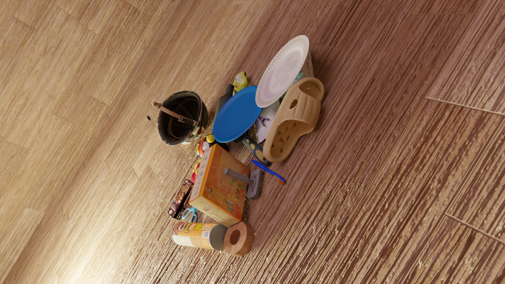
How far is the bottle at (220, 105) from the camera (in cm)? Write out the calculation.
Edges: (233, 85), (213, 120)
True span across the view ≈ 14.5 cm
Apparent span = √((233 - 213)² + (120 - 85)²) = 40 px
Focal length ≈ 360 px
Depth = focal length · true span / apparent span = 360 · 14.5 / 40 = 130.5 cm
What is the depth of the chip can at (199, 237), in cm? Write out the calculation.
Edges: (171, 231), (224, 237)
True span across the view ≈ 16.2 cm
Apparent span = √((224 - 171)² + (237 - 231)²) = 53 px
Depth = focal length · true span / apparent span = 360 · 16.2 / 53 = 110.0 cm
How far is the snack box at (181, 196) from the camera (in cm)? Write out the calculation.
Edges: (188, 179), (172, 217)
True span across the view ≈ 15.2 cm
Apparent span = √((188 - 172)² + (217 - 179)²) = 41 px
Depth = focal length · true span / apparent span = 360 · 15.2 / 41 = 133.5 cm
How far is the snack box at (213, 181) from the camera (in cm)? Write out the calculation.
Edges: (232, 155), (212, 218)
True span across the view ≈ 19.2 cm
Apparent span = √((232 - 212)² + (218 - 155)²) = 66 px
Depth = focal length · true span / apparent span = 360 · 19.2 / 66 = 104.7 cm
